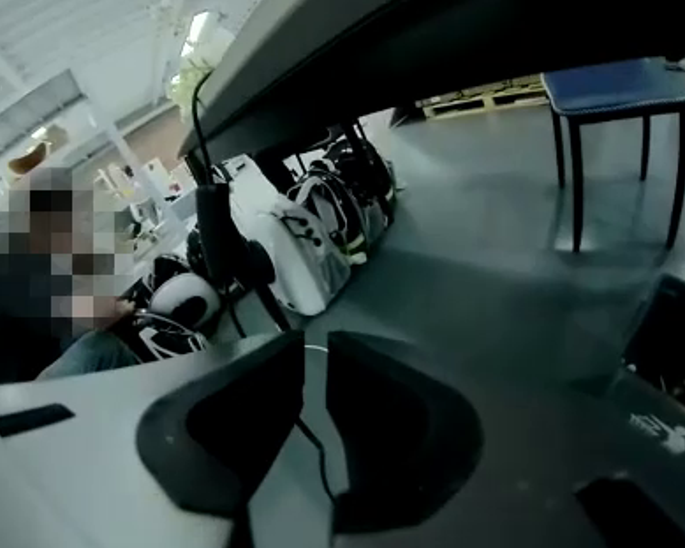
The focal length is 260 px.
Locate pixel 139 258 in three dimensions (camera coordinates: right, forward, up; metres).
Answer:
(-1.270, 1.434, 0.039)

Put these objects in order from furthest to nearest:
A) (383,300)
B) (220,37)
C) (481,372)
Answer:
1. (383,300)
2. (481,372)
3. (220,37)

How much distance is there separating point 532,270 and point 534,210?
292mm

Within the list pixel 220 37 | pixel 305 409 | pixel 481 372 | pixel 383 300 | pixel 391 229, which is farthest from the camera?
pixel 391 229

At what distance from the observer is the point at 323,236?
92.8 centimetres

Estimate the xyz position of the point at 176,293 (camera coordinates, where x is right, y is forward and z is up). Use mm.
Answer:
(-672, 1001, -107)

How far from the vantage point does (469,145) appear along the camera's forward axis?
142.0cm

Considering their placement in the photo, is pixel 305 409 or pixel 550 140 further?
pixel 550 140

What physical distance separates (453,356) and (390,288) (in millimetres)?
339

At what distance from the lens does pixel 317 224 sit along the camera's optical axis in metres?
0.91

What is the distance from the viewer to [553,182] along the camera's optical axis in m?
0.90

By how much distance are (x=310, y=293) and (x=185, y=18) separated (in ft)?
13.70

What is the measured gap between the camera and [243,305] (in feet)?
4.18

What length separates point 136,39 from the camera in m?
1.95

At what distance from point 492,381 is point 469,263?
39.9cm

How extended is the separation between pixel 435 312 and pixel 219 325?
980 mm

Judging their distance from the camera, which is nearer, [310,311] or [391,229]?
[310,311]

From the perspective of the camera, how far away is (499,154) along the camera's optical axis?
121.9 cm

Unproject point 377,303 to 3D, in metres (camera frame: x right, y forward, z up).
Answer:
(0.121, 0.940, -0.104)

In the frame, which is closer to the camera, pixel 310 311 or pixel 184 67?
pixel 184 67

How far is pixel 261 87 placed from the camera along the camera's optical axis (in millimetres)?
95

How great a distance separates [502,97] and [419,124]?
0.73 meters

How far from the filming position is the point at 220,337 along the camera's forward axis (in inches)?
46.17
